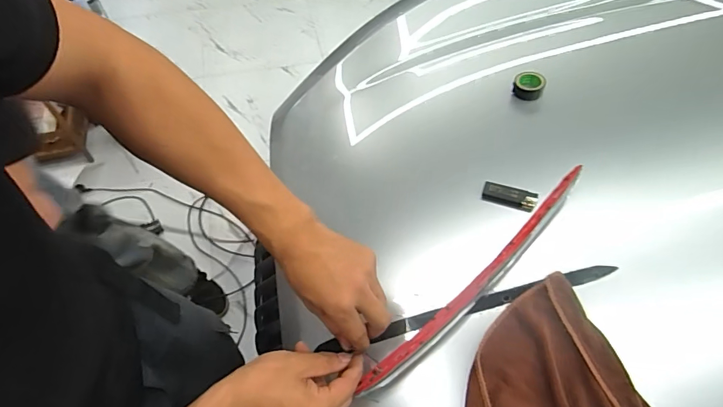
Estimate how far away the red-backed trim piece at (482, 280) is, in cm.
49.9
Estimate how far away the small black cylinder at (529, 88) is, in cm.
66.1
